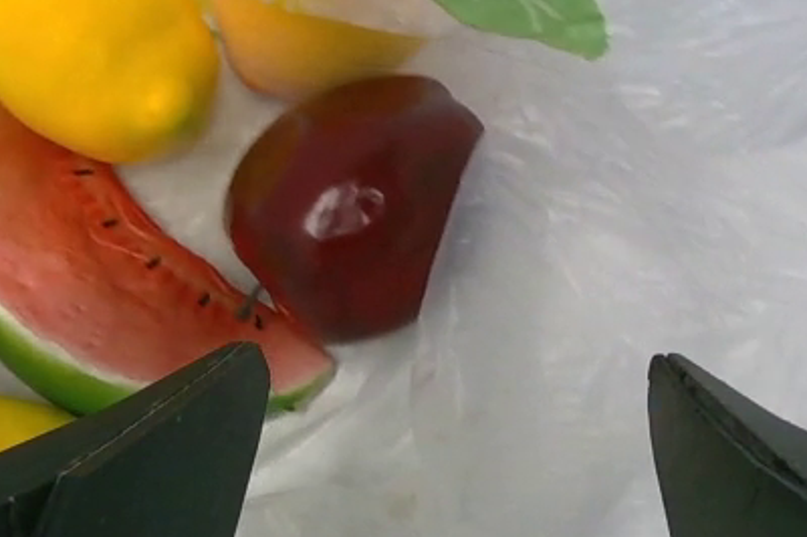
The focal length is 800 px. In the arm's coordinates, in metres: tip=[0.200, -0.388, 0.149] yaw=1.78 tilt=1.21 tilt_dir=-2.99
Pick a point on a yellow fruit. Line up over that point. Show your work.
Yellow fruit: pixel (101, 53)
Going straight down, the gripper lands at: (405, 443)
Gap right in the picture ~ -0.102 m
Gap up in the picture ~ 0.108 m
Picture right, in the arm's axes = (cos(yaw), sin(yaw)) = (cos(1.78), sin(1.78)) = (-0.208, 0.978)
Picture up, in the arm's axes = (-sin(yaw), cos(yaw)) = (-0.978, -0.208)
Move = gap right * picture right + gap up * picture up = -0.102 * (-0.208, 0.978) + 0.108 * (-0.978, -0.208) = (-0.084, -0.122) m
Goal = tip + move = (0.200, -0.388) + (-0.084, -0.122) = (0.116, -0.510) m
Length of the move = sqrt((-0.084)**2 + (-0.122)**2) = 0.148 m
Lined up already (within 0.02 m)? 0.148 >= 0.02, so no
